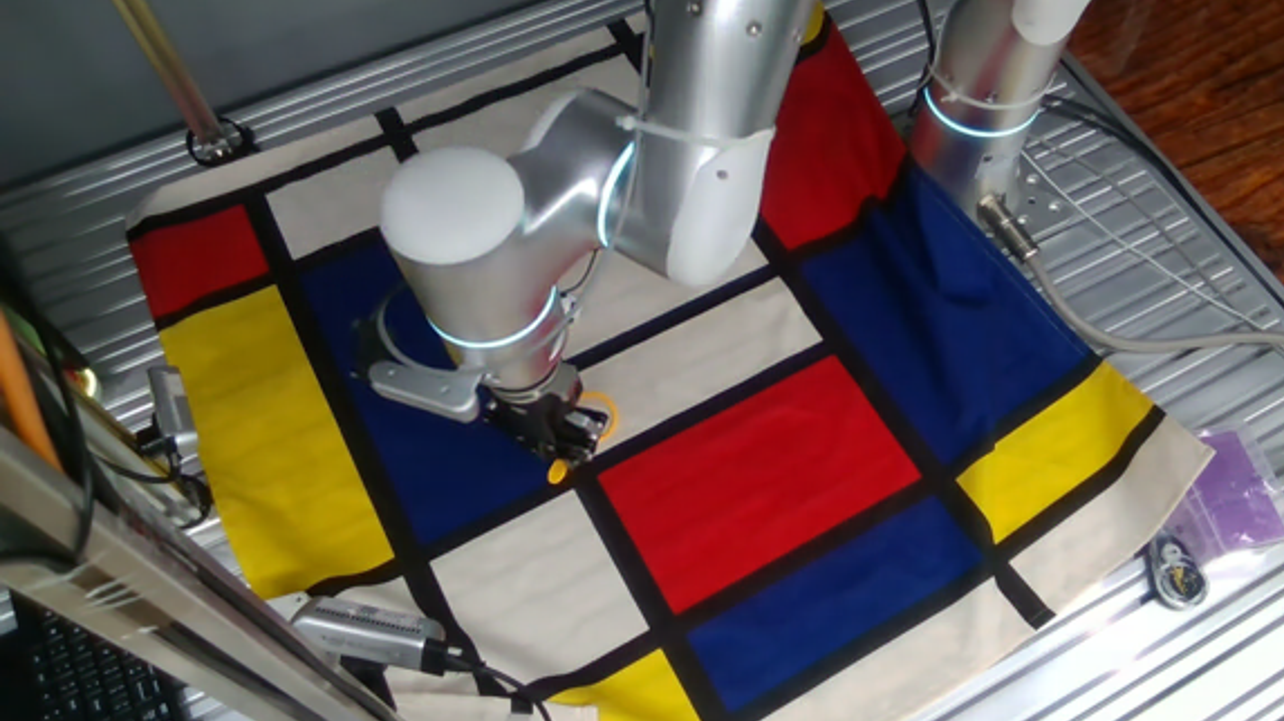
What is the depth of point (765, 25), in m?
0.640
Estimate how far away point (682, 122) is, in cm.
67.6
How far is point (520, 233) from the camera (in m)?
0.685
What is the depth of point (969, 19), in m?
0.985
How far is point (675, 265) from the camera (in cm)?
71.5
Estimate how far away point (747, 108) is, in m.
0.669
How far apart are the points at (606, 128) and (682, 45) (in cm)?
9.4
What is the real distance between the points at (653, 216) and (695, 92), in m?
0.089
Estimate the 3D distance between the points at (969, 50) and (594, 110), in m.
0.445
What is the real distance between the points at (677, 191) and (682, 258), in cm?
4.6
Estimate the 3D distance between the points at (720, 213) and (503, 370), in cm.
22.3
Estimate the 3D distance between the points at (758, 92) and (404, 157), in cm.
22.8
